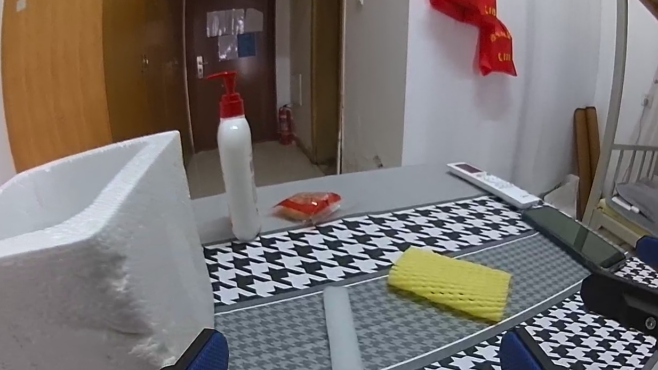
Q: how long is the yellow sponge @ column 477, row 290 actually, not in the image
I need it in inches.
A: 4.4
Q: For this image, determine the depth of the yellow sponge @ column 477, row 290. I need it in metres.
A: 0.281
